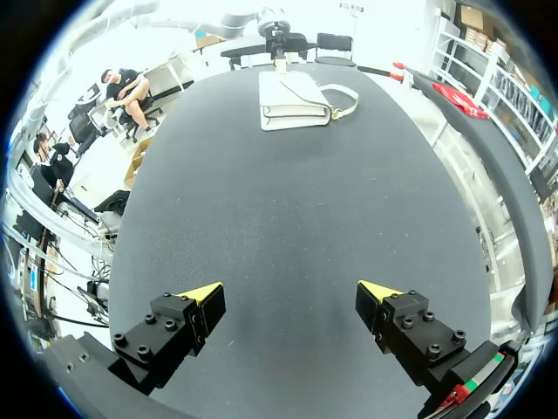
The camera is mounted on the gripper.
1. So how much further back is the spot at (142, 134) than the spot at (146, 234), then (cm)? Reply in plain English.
I'd say 137.5 centimeters.
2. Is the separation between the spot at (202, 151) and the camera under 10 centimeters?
no
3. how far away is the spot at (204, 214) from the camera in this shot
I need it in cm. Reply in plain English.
About 25.0 centimeters from the camera.
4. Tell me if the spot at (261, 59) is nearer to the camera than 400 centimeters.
yes
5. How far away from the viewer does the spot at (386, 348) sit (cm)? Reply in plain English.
The spot at (386, 348) sits about 6.3 centimeters away.
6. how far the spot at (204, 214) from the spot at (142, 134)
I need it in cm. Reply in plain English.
Somewhere around 244.2 centimeters.
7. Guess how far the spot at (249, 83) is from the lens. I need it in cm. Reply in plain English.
Roughly 46.1 centimeters from the viewpoint.
